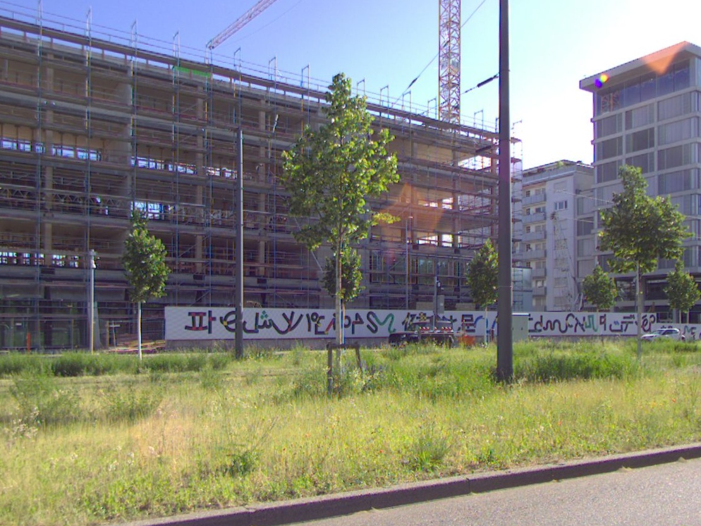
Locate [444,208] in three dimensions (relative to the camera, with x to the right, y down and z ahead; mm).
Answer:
(9123, -5075, 62605)

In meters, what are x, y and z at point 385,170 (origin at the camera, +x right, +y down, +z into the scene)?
(0.62, -1.59, 11.42)

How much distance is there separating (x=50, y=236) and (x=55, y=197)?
16.5 feet

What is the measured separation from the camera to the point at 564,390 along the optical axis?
9952mm

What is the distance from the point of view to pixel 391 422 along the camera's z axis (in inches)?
306

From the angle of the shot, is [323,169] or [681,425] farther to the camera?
[323,169]

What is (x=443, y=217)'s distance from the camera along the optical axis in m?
65.9

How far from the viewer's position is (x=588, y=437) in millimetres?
7093

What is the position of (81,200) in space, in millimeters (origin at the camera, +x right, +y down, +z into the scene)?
(-18639, -4173, 42618)

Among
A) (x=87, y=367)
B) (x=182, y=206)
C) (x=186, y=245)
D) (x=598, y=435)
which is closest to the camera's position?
(x=598, y=435)

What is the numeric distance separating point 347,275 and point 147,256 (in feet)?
31.9

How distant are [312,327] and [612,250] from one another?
28.5 m

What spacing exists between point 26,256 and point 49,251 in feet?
11.4

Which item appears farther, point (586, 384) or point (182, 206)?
point (182, 206)

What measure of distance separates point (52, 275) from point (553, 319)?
137 feet

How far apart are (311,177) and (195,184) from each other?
37866 mm

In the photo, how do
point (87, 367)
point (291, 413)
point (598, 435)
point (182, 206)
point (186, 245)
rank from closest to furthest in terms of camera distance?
point (598, 435), point (291, 413), point (87, 367), point (182, 206), point (186, 245)

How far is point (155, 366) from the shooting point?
1974 centimetres

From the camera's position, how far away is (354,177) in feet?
38.1

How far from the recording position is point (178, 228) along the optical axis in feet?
155

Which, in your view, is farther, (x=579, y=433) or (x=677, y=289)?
(x=677, y=289)

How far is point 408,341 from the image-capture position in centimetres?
3525

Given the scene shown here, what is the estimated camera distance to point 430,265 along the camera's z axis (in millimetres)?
60888
